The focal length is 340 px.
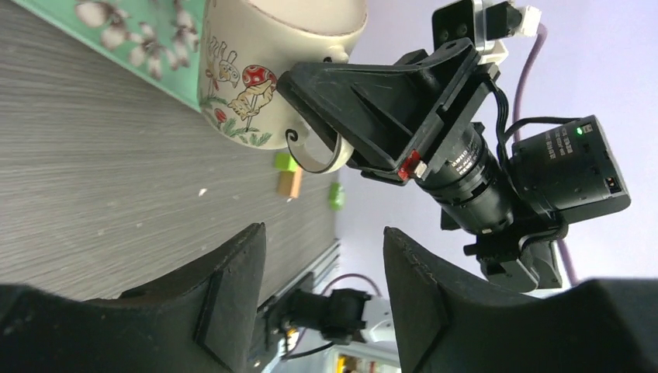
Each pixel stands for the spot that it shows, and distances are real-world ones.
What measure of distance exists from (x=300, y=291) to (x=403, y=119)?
0.490m

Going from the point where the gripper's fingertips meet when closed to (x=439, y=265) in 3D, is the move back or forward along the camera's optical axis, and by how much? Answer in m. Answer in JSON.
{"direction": "back", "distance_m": 0.056}

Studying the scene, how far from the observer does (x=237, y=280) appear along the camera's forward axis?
0.331 ft

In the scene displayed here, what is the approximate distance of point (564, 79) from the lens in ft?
2.256

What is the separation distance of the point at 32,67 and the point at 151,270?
0.179m

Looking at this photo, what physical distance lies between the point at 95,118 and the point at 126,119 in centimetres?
2.6

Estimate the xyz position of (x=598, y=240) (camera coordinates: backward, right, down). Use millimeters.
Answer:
(-709, 577, 111)

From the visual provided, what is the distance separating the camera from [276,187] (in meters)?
0.523

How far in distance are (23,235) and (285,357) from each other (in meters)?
0.508

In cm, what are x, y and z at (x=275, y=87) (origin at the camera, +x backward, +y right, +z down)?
(-20.7, -3.3, -6.2)

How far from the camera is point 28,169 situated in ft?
0.657

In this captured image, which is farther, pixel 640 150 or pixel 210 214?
pixel 640 150

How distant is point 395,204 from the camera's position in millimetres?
832

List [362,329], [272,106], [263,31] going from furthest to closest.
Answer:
[362,329] → [272,106] → [263,31]

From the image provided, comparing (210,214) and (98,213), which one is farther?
(210,214)

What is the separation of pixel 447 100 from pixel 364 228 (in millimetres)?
687

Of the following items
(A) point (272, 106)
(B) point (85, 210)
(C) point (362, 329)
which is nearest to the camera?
(A) point (272, 106)

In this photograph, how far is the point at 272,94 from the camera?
8.25 inches

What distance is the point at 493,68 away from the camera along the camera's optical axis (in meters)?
0.208

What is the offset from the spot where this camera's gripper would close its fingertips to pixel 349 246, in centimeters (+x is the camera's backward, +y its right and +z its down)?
(-75.3, 5.8, 13.8)

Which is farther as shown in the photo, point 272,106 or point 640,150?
point 640,150

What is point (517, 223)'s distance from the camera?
271 mm

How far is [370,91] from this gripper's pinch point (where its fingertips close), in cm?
9.4

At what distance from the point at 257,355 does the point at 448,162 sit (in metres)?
0.434

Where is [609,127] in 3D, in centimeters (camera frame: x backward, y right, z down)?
(-67.5, 57.2, -12.5)

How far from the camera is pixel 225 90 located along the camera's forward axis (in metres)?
0.212

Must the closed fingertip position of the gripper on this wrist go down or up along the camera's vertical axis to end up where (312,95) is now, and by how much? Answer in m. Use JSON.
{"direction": "up", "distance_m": 0.068}
